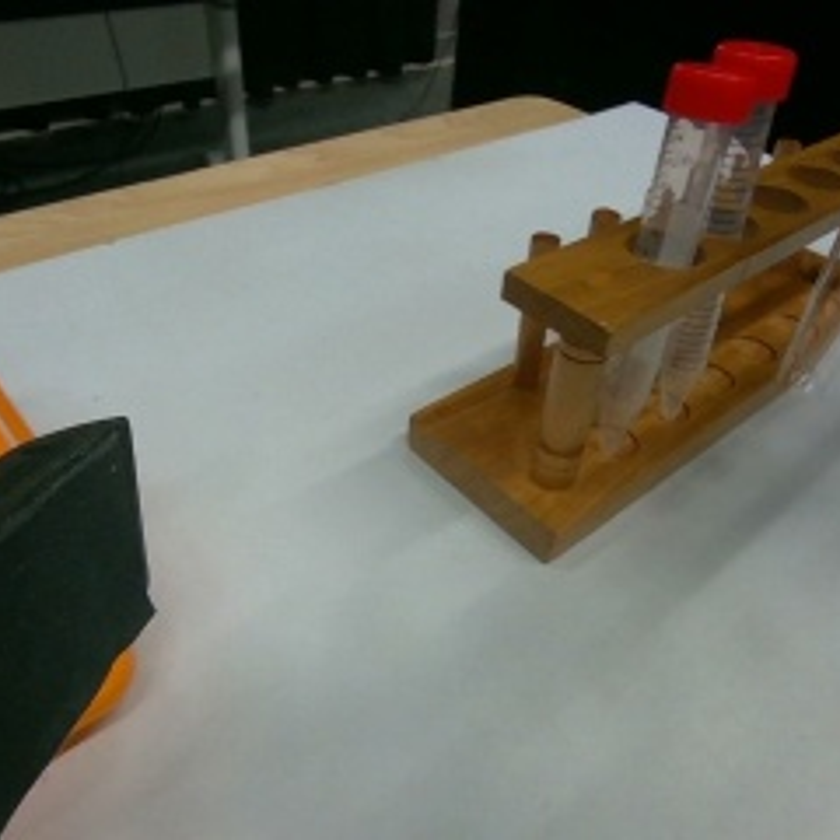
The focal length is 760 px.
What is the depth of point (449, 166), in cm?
45.8
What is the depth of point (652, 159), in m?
0.49
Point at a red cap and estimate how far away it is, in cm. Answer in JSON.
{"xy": [712, 92], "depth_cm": 18.2}
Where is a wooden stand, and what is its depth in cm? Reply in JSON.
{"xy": [498, 435], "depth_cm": 25.4}
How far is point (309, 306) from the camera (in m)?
0.33
